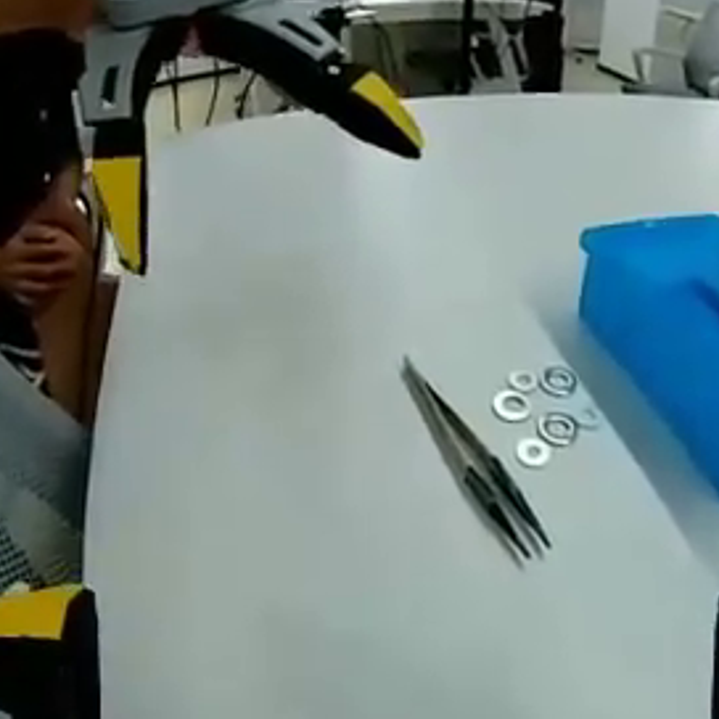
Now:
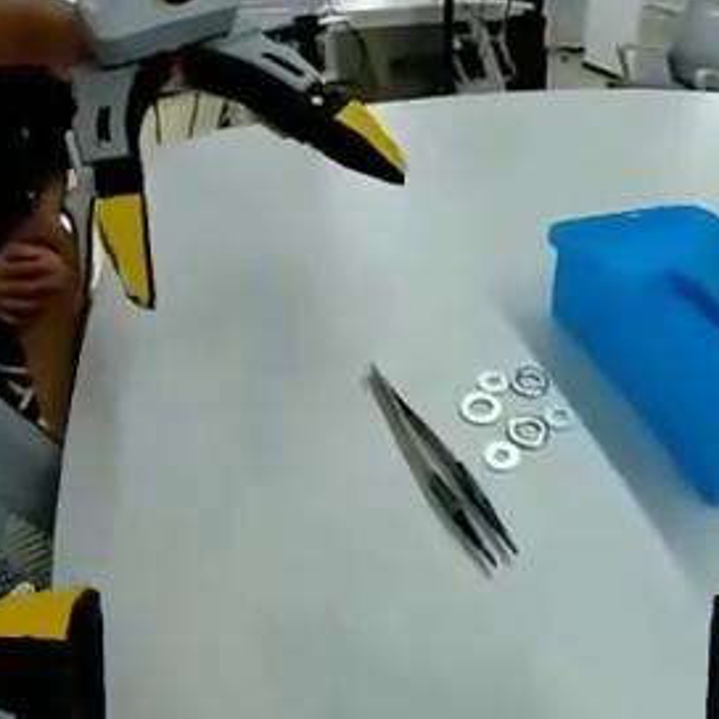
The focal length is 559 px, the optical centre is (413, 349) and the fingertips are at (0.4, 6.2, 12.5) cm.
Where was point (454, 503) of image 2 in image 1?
[488, 497]
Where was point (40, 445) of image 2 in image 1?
[70, 430]
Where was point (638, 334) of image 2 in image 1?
[662, 339]
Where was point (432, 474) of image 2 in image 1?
[467, 468]
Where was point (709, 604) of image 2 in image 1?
[714, 603]
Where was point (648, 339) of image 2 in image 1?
[677, 345]
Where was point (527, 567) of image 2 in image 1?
[557, 561]
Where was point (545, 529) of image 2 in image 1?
[576, 525]
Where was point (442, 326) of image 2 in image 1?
[472, 324]
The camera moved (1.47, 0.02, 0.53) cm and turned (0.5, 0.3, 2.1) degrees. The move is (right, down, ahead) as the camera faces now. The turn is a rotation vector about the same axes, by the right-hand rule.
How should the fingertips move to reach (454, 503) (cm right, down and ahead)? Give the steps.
Same point in image 1: (488, 497)
Lens distortion: small
Corrected for the turn = (488, 497) rotated by (-0.5, -0.3, -2.1) degrees = (491, 499)
Shift in x = 491 - 454 = 37 px
Pixels from centre = 491 - 413 = 78 px
Depth = (focal length * move right - pixels from centre * move ahead) / shift = (559 * 1.47 - 78 * 0.53) / 37 = (821.73 - 41.34) / 37 = 780.39 / 37 = 21.1 cm
Right of the camera ~ 1.6 cm
Down from the camera ~ 6.0 cm
Offset = (right, down, depth) - fingertips = (1.6, 6.0, 21.1) - (0.4, 6.2, 12.5) = (1.2, -0.2, 8.6) cm
Would the fingertips close on that exact spot? no
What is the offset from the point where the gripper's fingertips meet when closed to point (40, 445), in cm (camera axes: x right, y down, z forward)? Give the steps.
Same point in image 1: (70, 430)
Lens distortion: too large to triangulate
Depth ~ 23.2 cm
Right of the camera ~ -18.6 cm
Down from the camera ~ 4.8 cm
Offset = (right, down, depth) - fingertips = (-18.6, 4.8, 23.2) - (0.4, 6.2, 12.5) = (-19.0, -1.4, 10.7) cm
Would the fingertips close on that exact spot? no
